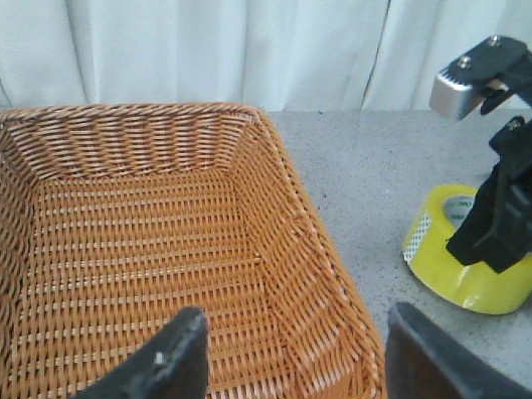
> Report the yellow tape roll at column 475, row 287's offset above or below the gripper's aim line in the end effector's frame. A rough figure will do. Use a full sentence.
The TCP, moving up or down in the gripper's frame to center on the yellow tape roll at column 475, row 287, needs to go 106 millimetres down.
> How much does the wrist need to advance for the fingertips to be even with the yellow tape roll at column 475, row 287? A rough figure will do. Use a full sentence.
Along the tool axis, the yellow tape roll at column 475, row 287 sits beyond the tool tip by 234 millimetres.
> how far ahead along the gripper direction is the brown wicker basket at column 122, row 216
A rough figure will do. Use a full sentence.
The gripper's remaining advance to be level with the brown wicker basket at column 122, row 216 is 290 millimetres.
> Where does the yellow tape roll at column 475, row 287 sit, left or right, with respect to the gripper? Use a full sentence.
The yellow tape roll at column 475, row 287 lies to the gripper's right.
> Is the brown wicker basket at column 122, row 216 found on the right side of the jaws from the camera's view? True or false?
false
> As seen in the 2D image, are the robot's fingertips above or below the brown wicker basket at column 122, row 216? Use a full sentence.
The robot's fingertips appear below the brown wicker basket at column 122, row 216 in the 2D image.
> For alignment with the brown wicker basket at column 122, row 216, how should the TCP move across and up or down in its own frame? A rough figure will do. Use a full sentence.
The sideways and vertical offset from the gripper's axis to the brown wicker basket at column 122, row 216 is 139 millimetres to the left and 68 millimetres down.
